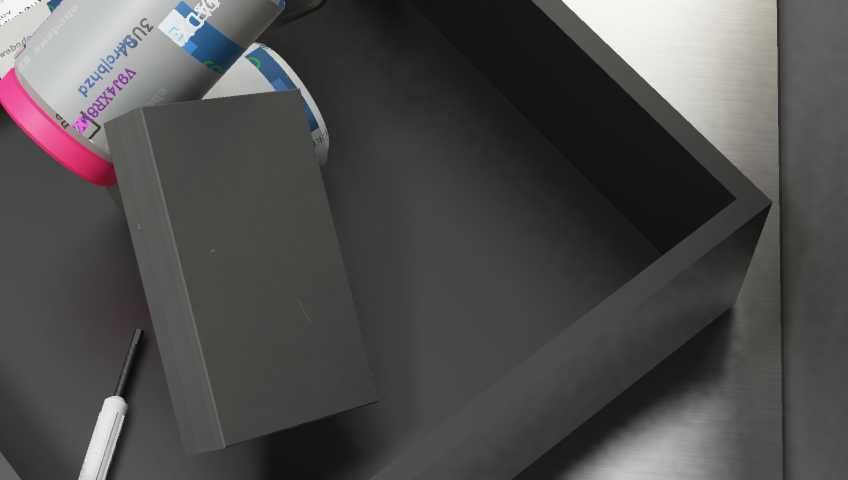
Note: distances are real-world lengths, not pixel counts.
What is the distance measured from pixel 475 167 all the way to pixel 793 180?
0.189m

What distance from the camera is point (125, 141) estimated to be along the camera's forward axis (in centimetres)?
85.5

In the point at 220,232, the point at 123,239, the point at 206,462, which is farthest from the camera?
the point at 123,239

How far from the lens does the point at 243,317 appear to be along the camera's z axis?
85.8cm

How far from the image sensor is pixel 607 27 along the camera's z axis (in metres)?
1.084

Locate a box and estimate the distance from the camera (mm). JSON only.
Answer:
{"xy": [240, 266], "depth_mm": 864}

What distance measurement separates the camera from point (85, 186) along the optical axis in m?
1.025

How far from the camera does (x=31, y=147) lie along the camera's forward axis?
3.406 ft

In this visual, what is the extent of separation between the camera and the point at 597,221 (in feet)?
3.325

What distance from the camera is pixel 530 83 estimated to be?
3.322ft

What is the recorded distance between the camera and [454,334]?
3.211 ft

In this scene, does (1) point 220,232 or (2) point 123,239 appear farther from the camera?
(2) point 123,239

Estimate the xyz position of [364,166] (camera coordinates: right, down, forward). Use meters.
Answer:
(-0.036, -0.045, 1.032)

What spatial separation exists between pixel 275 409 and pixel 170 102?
16.7 centimetres

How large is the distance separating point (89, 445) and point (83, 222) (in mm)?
146

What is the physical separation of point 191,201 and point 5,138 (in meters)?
0.240

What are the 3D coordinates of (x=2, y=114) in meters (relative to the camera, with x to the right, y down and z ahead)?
(-0.260, -0.078, 1.049)

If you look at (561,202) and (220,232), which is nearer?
(220,232)
